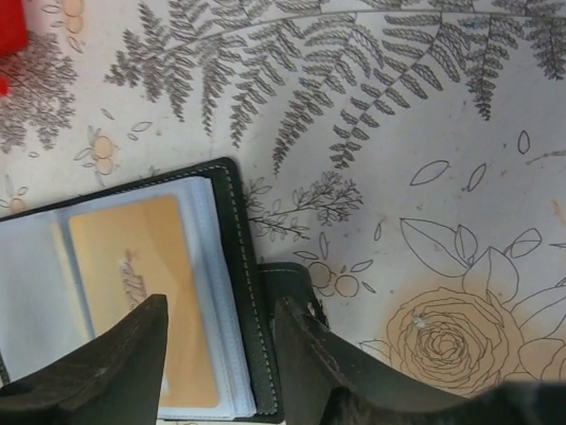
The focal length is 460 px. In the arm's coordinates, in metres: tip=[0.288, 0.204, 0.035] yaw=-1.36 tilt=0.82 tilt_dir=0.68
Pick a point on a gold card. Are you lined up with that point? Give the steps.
Gold card: at (129, 243)
Where the gripper would land, going straight down: (249, 290)
Offset right in the image ≈ -0.049 m
Offset up in the image ≈ 0.016 m
Image right, in the arm's axes = (cos(yaw), sin(yaw)) = (cos(-1.36), sin(-1.36)) = (0.209, -0.978)
Image up, in the arm's axes = (-sin(yaw), cos(yaw)) = (0.978, 0.209)
Move = offset right * image right + offset up * image up = -0.049 * (0.209, -0.978) + 0.016 * (0.978, 0.209) = (0.005, 0.051) m
Goal = tip + move = (0.288, 0.204) + (0.005, 0.051) = (0.293, 0.255) m
Length of the move = sqrt(0.005^2 + 0.051^2) = 0.051 m
Lined up (within 0.02 m)? 0.051 >= 0.02, so no
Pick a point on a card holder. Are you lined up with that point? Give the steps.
Card holder: at (219, 171)
Where the gripper would land, going straight down: (249, 290)
Offset right in the image ≈ -0.012 m
Offset up in the image ≈ 0.044 m
Image right, in the arm's axes = (cos(yaw), sin(yaw)) = (cos(-1.36), sin(-1.36)) = (0.209, -0.978)
Image up, in the arm's axes = (-sin(yaw), cos(yaw)) = (0.978, 0.209)
Move = offset right * image right + offset up * image up = -0.012 * (0.209, -0.978) + 0.044 * (0.978, 0.209) = (0.041, 0.021) m
Goal = tip + move = (0.288, 0.204) + (0.041, 0.021) = (0.329, 0.225) m
Length of the move = sqrt(0.041^2 + 0.021^2) = 0.046 m
Lined up (within 0.02 m)? 0.046 >= 0.02, so no
